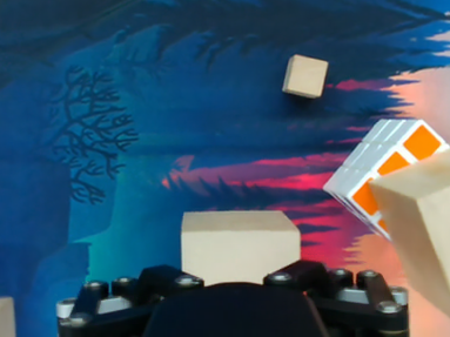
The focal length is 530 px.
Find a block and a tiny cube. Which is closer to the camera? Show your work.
Block: at (239, 243), depth ≈ 25.9 cm
Tiny cube: at (307, 68), depth ≈ 29.9 cm
Depths: 25.9 < 29.9
Closer: block
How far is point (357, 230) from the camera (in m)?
0.324
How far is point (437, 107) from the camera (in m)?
0.326
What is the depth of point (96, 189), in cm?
31.3
